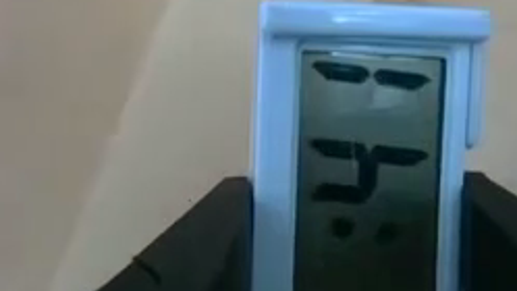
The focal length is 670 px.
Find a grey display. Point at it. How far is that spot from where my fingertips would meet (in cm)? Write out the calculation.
Where the fingertips would meet: at (358, 200), depth ≈ 11.0 cm
Grey display: at (370, 94), depth ≈ 9.4 cm
Forward = object depth - fingertip depth = 9.4 - 11.0 = -1.6 cm
Right of the fingertips ≈ 0.0 cm
Down from the fingertips ≈ -1.7 cm
Straight-line distance = √(forward² + right² + down²) = √((-1.6)² + 0.0² + (-1.7)²) = 2.3 cm
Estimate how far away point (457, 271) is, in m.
0.094
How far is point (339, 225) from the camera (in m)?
0.094
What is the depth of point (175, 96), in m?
0.149
